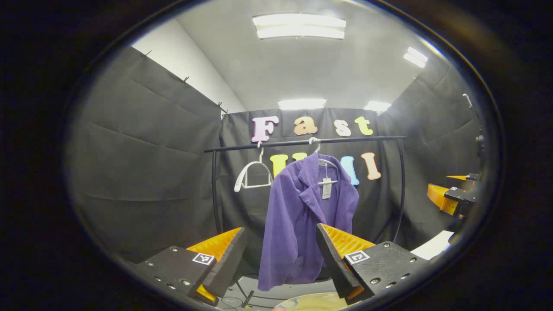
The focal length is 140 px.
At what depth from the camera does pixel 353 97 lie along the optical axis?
252.3 centimetres

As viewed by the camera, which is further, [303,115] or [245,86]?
[245,86]

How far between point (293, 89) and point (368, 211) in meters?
2.80

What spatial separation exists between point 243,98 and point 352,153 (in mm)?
2898

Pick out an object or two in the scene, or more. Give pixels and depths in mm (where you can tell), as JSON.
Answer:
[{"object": "empty white hanger", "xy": [253, 175]}, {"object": "black rail", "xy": [302, 142], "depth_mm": 544}, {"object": "purple jacket", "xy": [308, 216], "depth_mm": 435}]

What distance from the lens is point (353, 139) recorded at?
0.52 m

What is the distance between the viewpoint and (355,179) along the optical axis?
980mm

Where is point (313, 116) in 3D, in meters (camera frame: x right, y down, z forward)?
(0.358, -0.448, 1.262)

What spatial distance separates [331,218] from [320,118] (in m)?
1.05

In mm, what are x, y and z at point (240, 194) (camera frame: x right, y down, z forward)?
(-318, 370, 1137)

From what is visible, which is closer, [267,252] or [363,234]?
[267,252]

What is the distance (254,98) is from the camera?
9.830ft

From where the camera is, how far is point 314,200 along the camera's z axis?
1.344 feet

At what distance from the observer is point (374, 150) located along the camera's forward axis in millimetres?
1012

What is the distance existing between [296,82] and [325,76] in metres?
0.62

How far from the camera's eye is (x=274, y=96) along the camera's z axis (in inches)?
114.66

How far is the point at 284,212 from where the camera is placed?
0.38 m

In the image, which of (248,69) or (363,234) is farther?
(248,69)
